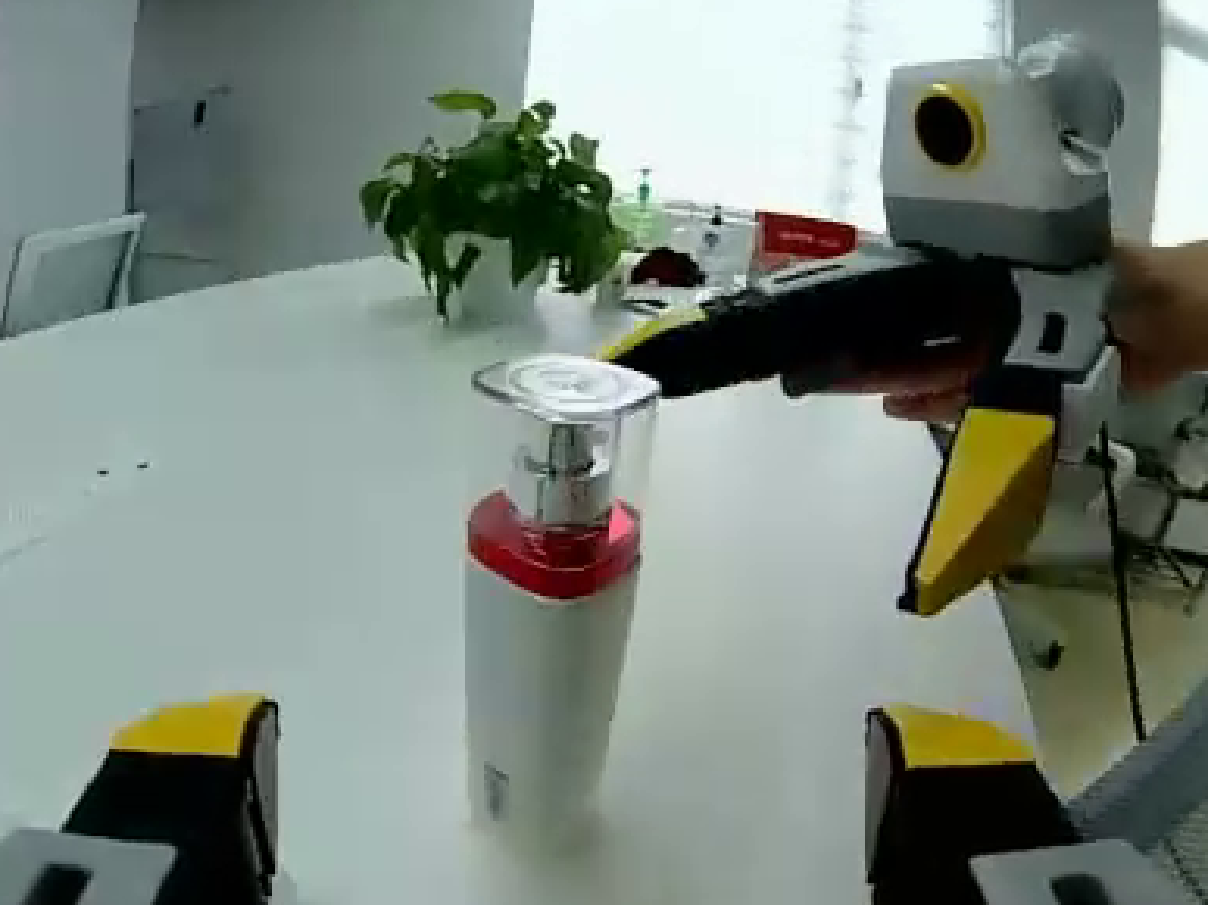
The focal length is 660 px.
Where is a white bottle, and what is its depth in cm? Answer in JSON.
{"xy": [554, 544], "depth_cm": 15.7}
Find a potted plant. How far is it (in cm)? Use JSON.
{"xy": [507, 204], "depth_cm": 82.1}
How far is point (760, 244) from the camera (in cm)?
127.5
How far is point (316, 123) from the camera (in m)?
2.582
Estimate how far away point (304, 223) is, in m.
2.744
